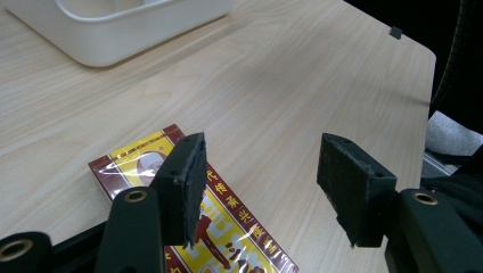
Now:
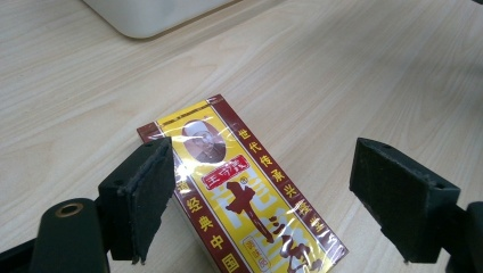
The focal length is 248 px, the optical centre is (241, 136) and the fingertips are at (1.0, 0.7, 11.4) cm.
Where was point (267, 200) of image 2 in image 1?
[223, 227]
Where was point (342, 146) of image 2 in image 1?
[291, 167]
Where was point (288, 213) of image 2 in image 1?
[243, 238]
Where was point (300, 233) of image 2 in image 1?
[254, 257]
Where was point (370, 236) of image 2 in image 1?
[319, 250]
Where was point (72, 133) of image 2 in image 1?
[11, 169]
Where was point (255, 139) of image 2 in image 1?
[210, 167]
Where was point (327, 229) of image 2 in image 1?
[279, 249]
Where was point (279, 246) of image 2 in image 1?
[236, 271]
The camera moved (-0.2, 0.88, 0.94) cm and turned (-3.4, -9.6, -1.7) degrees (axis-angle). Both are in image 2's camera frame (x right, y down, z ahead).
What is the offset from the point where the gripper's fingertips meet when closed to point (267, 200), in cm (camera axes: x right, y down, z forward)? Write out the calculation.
Same point in image 1: (223, 227)
Lens distortion: small
Without the rotation = (223, 227) rotated by (3.4, 9.6, 1.7) degrees = (262, 211)
Parallax in y = 211 - 200 = 11 px
Pixels from centre = 211 - 136 = 75 px
Depth = (focal length × move down - pixels from centre × move ahead) / parallax = (248 × 0.88 - 75 × 0.94) / 11 = (218.24 - 70.5) / 11 = 147.74 / 11 = 13.4 cm
Right of the camera = (x - centre x) × depth / focal length = (267 - 241) × 13.4 / 248 = 1.4 cm
Down from the camera = (y - centre y) × depth / focal length = (200 - 136) × 13.4 / 248 = 3.5 cm
Offset = (right, down, depth) - fingertips = (1.4, 3.5, 13.4) - (1.0, 0.7, 11.4) = (0.4, 2.8, 2.0) cm
Between the fingers? no
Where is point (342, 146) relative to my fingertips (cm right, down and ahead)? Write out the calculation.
Same point in image 1: (291, 167)
Lens distortion: small
Without the rotation = (291, 167) rotated by (3.4, 9.6, 1.7) degrees = (335, 155)
Parallax in y = 155 - 146 = 9 px, too small to triangulate
Depth by eye ≈ 19.1 cm
Right of the camera = (x - centre x) × depth / focal length = (342 - 241) × 19.1 / 248 = 7.8 cm
Down from the camera = (y - centre y) × depth / focal length = (146 - 136) × 19.1 / 248 = 0.8 cm
Offset = (right, down, depth) - fingertips = (7.8, 0.8, 19.1) - (1.0, 0.7, 11.4) = (6.8, 0.1, 7.7) cm
Between the fingers? no
